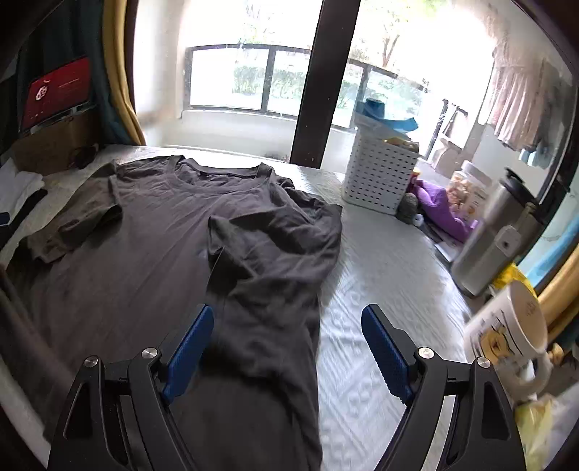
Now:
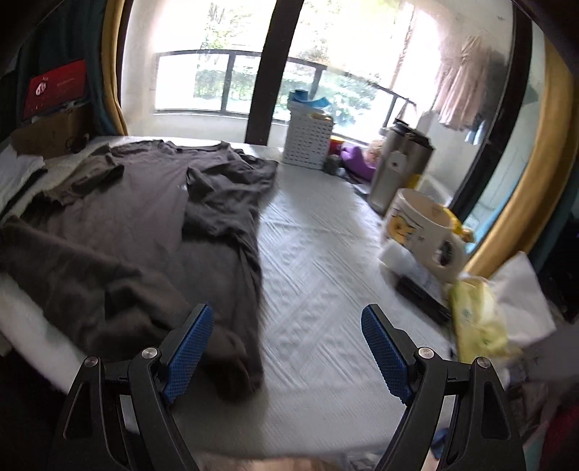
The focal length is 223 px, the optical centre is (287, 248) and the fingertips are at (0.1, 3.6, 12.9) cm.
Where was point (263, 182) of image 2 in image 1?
[326, 253]
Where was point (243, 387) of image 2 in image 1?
out of view
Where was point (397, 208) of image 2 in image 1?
[502, 321]
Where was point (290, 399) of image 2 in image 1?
out of view
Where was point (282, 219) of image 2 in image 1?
[351, 325]
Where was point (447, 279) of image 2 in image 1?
[520, 399]
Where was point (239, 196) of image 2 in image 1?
[290, 293]
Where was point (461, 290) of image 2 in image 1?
[528, 416]
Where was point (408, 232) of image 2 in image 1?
[505, 356]
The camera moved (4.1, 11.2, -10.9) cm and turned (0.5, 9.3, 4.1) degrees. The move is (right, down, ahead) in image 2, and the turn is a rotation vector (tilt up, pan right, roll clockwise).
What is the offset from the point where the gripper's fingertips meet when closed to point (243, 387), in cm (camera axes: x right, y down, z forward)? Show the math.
In image 1: out of view, so can't triangulate
Estimated depth ≈ 14.1 cm
Right of the camera ≈ -3.3 cm
Down from the camera ≈ 10.3 cm
From the fingertips = (right, down, depth) - fingertips = (-3.3, 10.3, 14.1) - (0.1, 3.6, 12.9) = (-3.4, 6.7, 1.2) cm
Between the fingers? no
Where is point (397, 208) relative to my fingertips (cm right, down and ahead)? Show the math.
In image 1: (502, 321)
Lens distortion: too large to triangulate
Estimated depth ≈ 27.1 cm
Right of the camera ≈ 14.8 cm
Down from the camera ≈ -5.5 cm
From the fingertips = (right, down, depth) - fingertips = (14.8, -5.5, 27.1) - (0.1, 3.6, 12.9) = (14.7, -9.1, 14.2) cm
Between the fingers? no
